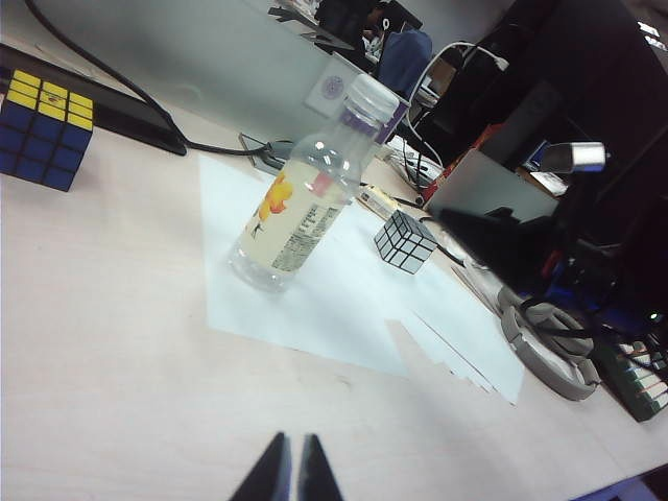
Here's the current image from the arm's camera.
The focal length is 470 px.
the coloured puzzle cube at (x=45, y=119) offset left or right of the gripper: 20 centimetres left.
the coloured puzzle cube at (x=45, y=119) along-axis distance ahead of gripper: 27 centimetres.
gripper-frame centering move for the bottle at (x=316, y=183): 1 centimetre left, 6 centimetres down.
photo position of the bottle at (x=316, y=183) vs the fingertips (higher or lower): Higher.
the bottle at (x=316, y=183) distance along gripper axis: 30 centimetres.
